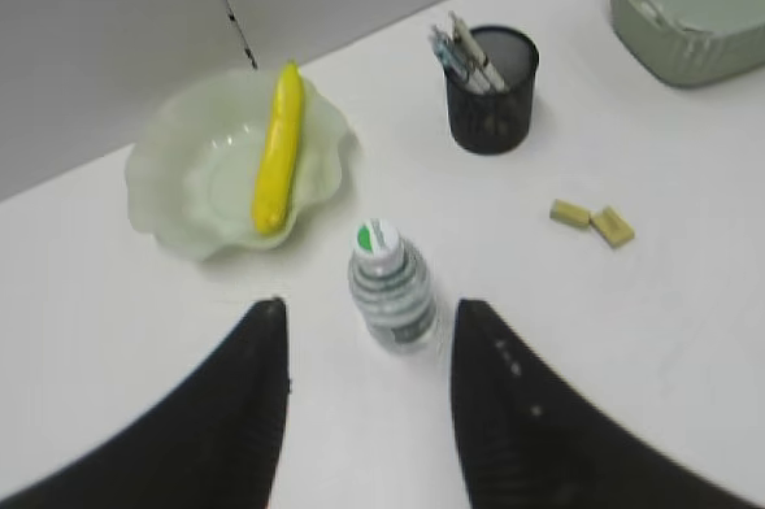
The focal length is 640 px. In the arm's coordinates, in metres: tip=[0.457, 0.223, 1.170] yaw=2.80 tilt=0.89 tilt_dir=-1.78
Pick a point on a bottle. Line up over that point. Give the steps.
Bottle: at (394, 288)
Where the gripper would land: (446, 493)
Gap right in the image ≈ -0.023 m
Gap up in the image ≈ 0.114 m
Image right, in the arm's axes = (cos(yaw), sin(yaw)) = (cos(2.80), sin(2.80)) = (-0.942, 0.335)
Image up, in the arm's axes = (-sin(yaw), cos(yaw)) = (-0.335, -0.942)
Move = gap right · image right + gap up · image up = -0.023 · (-0.942, 0.335) + 0.114 · (-0.335, -0.942) = (-0.017, -0.115) m
Goal = tip + move = (0.457, 0.223) + (-0.017, -0.115) = (0.440, 0.108) m
Length of the move = √((-0.017)² + (-0.115)²) = 0.116 m
Lined up before moving (within 0.02 m)? 0.116 ≥ 0.02, so no
